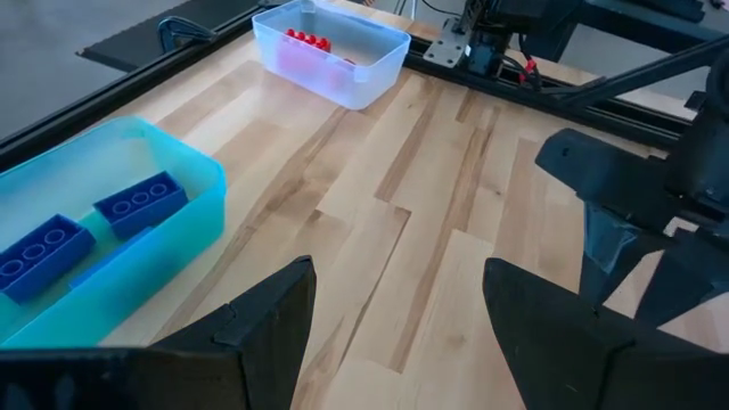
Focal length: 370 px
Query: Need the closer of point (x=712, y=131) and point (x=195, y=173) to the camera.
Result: point (x=712, y=131)
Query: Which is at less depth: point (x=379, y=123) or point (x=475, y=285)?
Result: point (x=475, y=285)
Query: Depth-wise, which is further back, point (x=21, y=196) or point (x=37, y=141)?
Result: point (x=37, y=141)
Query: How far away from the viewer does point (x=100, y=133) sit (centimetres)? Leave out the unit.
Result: 30.8
